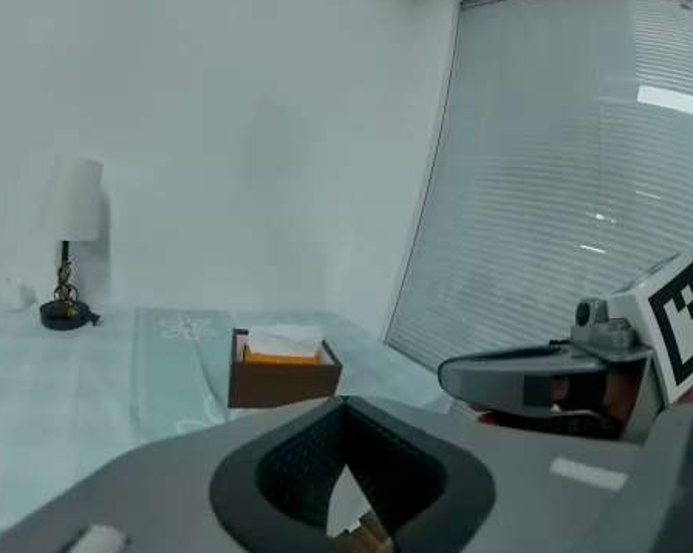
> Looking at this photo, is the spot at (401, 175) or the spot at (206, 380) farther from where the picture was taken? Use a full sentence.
Of the spot at (401, 175) and the spot at (206, 380), the one with the larger depth is the spot at (401, 175).
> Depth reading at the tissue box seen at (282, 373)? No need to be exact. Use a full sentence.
Judging by eye, the tissue box seen at (282, 373) is 0.37m from the camera.
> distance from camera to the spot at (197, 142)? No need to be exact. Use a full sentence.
Seen from the camera, the spot at (197, 142) lies at a depth of 0.55m.
